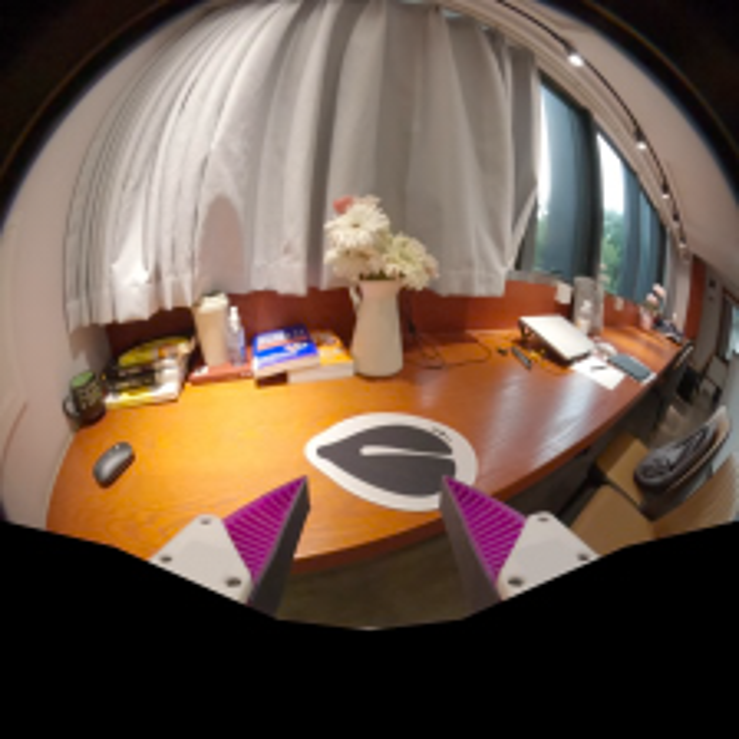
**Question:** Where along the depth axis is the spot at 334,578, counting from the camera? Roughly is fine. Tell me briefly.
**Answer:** Depth: 876 millimetres.

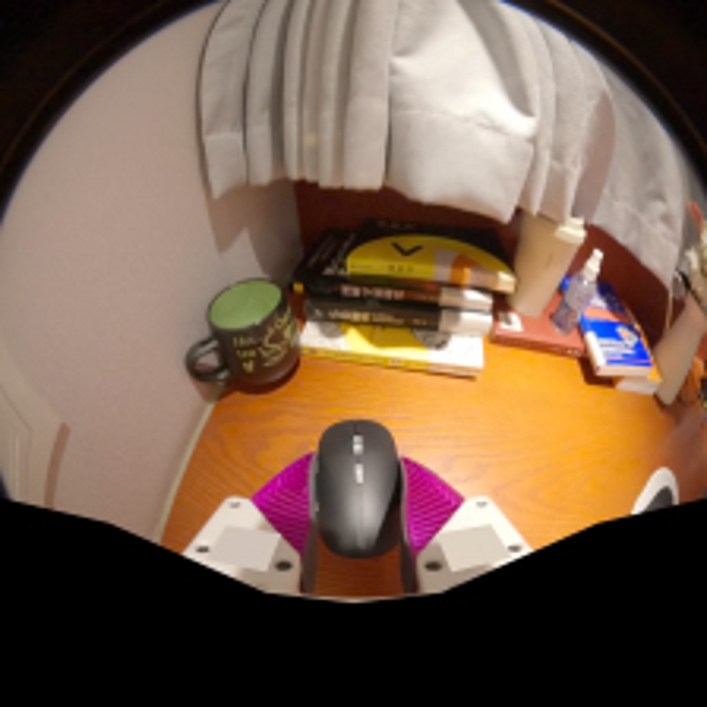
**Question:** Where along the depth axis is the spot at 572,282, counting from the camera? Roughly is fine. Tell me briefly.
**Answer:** Depth: 270 millimetres.

